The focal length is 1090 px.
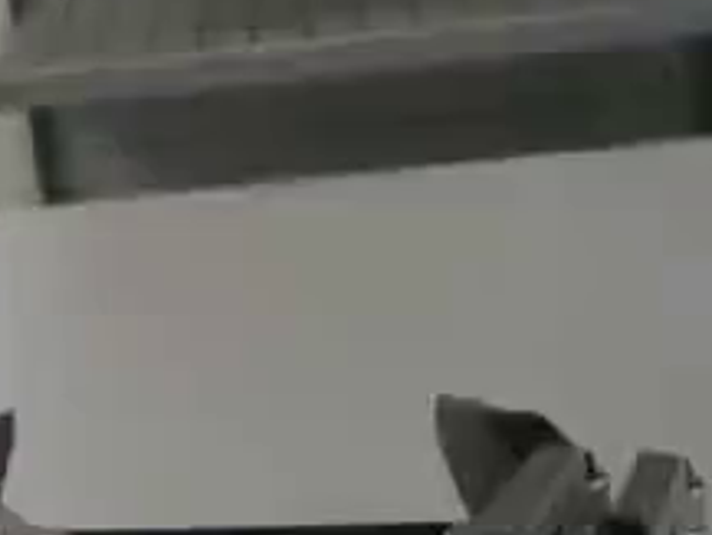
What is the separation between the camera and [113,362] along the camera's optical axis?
44.2 cm

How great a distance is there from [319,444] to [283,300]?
111mm

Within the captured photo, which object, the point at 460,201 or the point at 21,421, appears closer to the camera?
the point at 21,421

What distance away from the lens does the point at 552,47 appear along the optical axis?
44.14 inches

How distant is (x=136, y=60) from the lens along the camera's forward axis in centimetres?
110.3

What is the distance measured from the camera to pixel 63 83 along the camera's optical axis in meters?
1.085

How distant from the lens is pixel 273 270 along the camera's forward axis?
507 mm

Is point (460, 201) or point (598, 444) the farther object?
point (460, 201)

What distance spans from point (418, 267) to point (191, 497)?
0.181 meters

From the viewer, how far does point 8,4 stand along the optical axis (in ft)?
4.747

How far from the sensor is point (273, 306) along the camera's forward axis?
477 mm

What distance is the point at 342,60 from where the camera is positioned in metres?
1.105

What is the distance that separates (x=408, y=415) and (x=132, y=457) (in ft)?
0.326

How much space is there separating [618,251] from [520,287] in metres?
0.056

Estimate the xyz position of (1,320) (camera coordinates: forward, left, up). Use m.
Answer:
(0.482, 0.162, -0.024)

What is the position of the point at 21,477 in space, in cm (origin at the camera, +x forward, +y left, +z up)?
(37.3, 11.8, -7.4)

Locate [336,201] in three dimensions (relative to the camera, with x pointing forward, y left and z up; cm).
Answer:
(57.7, 1.2, 3.5)

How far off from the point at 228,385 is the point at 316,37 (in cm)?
75.2

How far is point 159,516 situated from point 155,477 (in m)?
0.022

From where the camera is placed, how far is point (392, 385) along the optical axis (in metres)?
0.417
